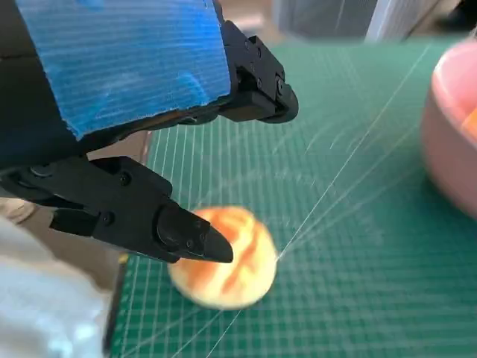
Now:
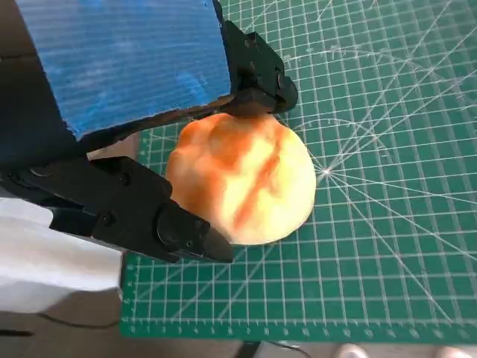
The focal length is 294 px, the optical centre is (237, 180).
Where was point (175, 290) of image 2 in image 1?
[160, 346]
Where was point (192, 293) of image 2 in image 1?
[175, 349]
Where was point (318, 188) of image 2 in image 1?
[277, 272]
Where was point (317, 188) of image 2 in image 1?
[276, 272]
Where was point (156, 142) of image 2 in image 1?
hidden
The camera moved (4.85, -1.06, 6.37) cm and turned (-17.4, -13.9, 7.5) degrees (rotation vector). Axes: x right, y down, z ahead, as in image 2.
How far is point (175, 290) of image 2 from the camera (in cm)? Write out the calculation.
In image 1: (160, 346)
Lens distortion: small
Without the rotation = (160, 346) rotated by (17.4, 13.9, -7.5) degrees = (251, 243)
Shift in x = 251 - 175 = 76 px
Pixels from centre = 251 - 237 = 14 px
Depth = (focal length * move right - pixels from centre * move ahead) / shift = (294 * 4.85 - 14 * 6.37) / 76 = (1425.9 - 89.18) / 76 = 1336.72 / 76 = 17.6 cm
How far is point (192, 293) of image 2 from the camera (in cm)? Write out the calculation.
In image 1: (175, 349)
Lens distortion: small
Without the rotation = (175, 349) rotated by (17.4, 13.9, -7.5) degrees = (265, 245)
Shift in x = 265 - 192 = 73 px
Pixels from centre = 265 - 237 = 28 px
Depth = (focal length * move right - pixels from centre * move ahead) / shift = (294 * 4.85 - 28 * 6.37) / 73 = (1425.9 - 178.36) / 73 = 1247.54 / 73 = 17.1 cm
